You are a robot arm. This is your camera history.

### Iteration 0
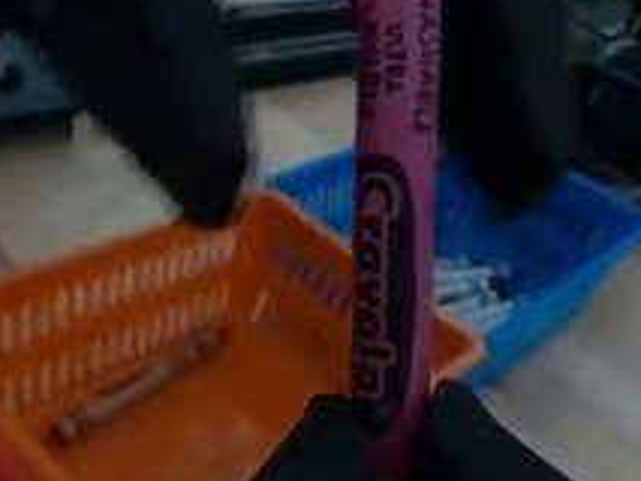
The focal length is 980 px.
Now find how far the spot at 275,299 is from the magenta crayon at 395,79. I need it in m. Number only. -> 0.298
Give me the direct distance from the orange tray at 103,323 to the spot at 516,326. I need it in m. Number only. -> 0.154

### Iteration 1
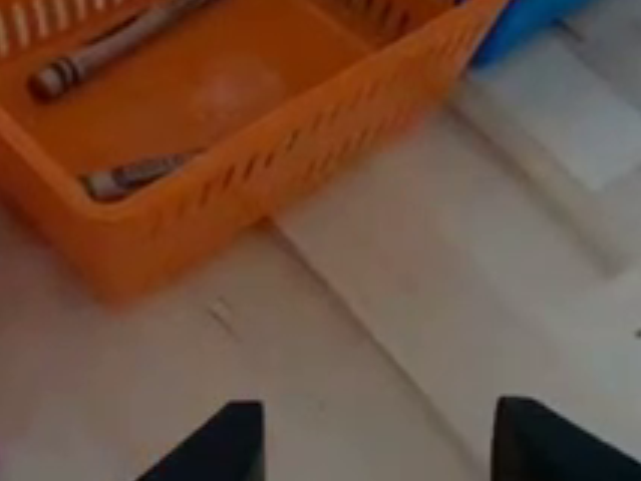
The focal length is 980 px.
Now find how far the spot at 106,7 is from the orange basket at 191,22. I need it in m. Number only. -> 0.027
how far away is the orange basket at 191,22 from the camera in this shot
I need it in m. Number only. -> 0.313
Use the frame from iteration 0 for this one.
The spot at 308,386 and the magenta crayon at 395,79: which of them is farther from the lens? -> spot at 308,386
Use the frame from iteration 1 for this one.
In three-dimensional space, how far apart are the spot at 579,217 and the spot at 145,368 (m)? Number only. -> 0.138

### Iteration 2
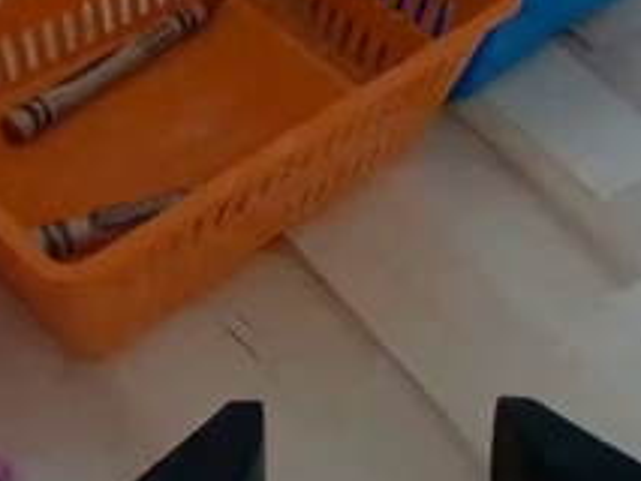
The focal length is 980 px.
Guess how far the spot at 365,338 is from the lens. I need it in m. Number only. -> 0.256
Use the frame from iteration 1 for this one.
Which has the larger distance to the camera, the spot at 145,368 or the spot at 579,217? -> spot at 579,217
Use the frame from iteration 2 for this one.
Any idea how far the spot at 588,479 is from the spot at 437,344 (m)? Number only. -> 0.177
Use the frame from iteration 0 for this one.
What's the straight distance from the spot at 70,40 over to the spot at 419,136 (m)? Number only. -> 0.039
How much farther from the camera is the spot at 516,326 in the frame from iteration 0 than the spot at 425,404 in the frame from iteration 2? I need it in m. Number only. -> 0.127
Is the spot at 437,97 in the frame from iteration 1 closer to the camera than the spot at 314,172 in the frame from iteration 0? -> yes
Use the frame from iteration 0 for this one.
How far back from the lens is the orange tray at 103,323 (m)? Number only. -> 0.341
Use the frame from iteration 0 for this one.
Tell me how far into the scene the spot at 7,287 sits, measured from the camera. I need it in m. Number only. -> 0.302
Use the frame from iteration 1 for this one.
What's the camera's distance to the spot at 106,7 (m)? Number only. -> 0.301
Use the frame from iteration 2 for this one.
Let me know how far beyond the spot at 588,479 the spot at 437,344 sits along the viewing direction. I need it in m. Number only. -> 0.176
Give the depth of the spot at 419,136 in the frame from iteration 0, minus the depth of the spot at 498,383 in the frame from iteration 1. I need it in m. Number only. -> -0.155
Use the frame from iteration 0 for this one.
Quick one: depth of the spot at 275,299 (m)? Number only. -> 0.391
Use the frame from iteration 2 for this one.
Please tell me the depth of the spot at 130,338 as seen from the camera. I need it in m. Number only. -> 0.242
